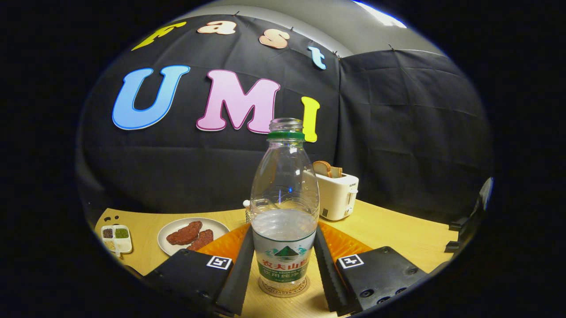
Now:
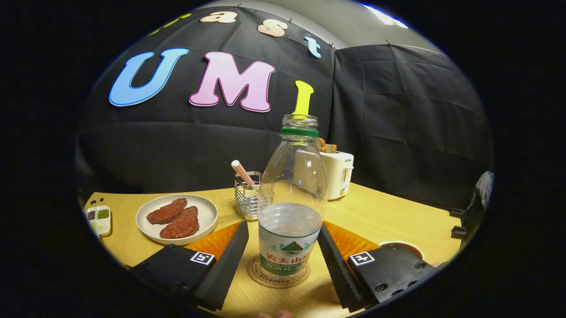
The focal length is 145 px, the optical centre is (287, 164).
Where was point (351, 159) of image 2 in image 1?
[356, 183]
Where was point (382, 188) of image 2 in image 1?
[388, 205]
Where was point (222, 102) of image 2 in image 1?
[229, 126]
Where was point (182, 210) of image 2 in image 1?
[199, 233]
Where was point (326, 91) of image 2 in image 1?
[332, 106]
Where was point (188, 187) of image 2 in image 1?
[200, 208]
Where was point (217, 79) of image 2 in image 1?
[223, 101]
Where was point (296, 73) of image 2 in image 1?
[301, 88]
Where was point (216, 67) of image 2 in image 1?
[220, 88]
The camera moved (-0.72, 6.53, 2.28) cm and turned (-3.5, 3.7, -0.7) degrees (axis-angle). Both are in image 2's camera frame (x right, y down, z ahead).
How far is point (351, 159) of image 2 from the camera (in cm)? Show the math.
Same point in image 1: (356, 183)
Lens distortion: too large to triangulate
Depth ≈ 43.7 cm
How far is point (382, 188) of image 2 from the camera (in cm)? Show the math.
Same point in image 1: (388, 205)
Lens distortion: too large to triangulate
Depth ≈ 83.8 cm
